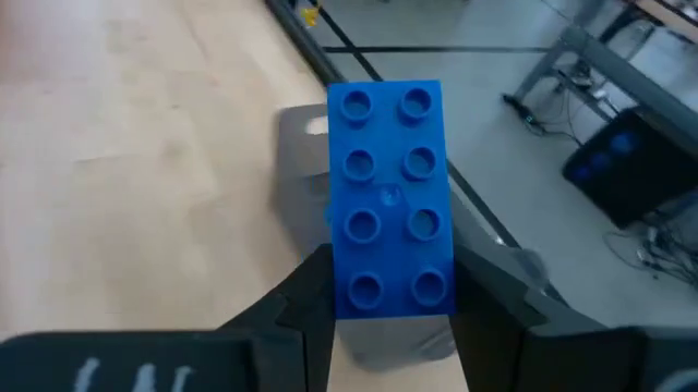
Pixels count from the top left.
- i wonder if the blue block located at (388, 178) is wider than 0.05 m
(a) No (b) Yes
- a
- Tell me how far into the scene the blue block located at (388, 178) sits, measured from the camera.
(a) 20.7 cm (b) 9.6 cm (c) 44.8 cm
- b
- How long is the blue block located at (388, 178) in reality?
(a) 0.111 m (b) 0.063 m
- b
